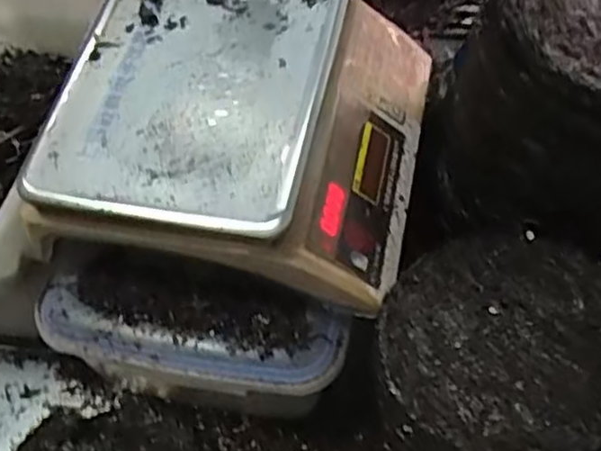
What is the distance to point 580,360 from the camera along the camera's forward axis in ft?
1.801

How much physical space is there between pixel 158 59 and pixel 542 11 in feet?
1.118

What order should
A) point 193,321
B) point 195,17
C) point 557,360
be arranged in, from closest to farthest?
point 557,360 → point 193,321 → point 195,17

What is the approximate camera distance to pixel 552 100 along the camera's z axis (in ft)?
1.888

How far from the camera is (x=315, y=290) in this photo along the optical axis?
58.9 cm

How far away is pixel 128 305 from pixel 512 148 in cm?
37.7

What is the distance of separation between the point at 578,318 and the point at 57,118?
0.477 m

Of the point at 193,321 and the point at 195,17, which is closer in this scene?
the point at 193,321

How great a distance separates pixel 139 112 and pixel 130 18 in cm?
13.0

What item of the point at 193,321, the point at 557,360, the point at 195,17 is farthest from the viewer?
the point at 195,17

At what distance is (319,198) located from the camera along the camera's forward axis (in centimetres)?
59.7

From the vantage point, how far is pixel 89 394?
0.766 m

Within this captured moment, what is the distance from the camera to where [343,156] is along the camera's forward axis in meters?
0.647

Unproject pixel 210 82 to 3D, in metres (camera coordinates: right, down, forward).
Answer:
(-0.082, -0.126, 0.637)

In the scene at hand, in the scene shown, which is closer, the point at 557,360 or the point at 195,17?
the point at 557,360

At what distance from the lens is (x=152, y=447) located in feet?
2.133

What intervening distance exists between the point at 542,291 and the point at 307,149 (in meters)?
0.234

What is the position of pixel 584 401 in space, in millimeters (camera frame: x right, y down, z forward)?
(222, 139, 529)

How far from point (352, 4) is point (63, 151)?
32.5 cm

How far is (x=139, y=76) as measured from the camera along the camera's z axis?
648mm

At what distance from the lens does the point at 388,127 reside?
70.0cm

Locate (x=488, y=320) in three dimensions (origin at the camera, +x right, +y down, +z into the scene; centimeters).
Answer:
(15.7, 8.2, 57.3)

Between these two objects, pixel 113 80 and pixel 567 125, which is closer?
pixel 567 125
